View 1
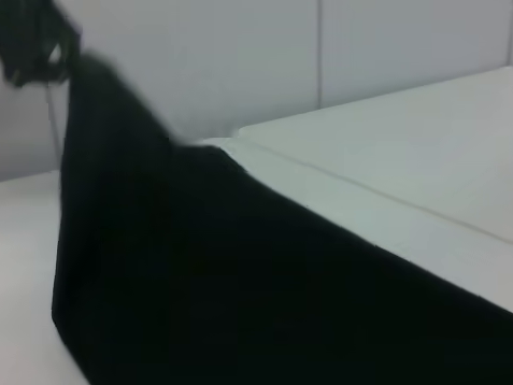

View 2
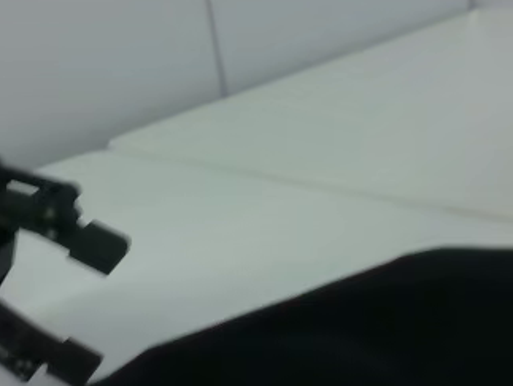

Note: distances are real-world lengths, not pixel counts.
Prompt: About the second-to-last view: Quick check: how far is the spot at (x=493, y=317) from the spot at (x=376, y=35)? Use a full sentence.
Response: The real-world distance between the spot at (x=493, y=317) and the spot at (x=376, y=35) is approximately 27.2 inches.

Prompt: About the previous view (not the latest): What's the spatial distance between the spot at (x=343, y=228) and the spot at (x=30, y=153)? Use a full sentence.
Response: The spot at (x=30, y=153) lies at a distance from the spot at (x=343, y=228) of about 17.9 inches.

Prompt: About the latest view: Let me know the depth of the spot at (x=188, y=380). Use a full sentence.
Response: Seen from the camera, the spot at (x=188, y=380) lies at a depth of 17.0 inches.

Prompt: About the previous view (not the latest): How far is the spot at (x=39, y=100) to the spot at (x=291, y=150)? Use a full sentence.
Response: From the spot at (x=39, y=100) to the spot at (x=291, y=150) it is 12.6 inches.

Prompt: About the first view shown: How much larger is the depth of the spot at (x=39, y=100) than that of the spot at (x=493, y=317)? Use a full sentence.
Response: Measured from the camera, the spot at (x=39, y=100) sits behind the spot at (x=493, y=317) by 16.0 inches.

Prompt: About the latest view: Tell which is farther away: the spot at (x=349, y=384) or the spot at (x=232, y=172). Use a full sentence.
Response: In terms of distance to the camera, between the spot at (x=349, y=384) and the spot at (x=232, y=172) the larger belongs to the spot at (x=232, y=172).

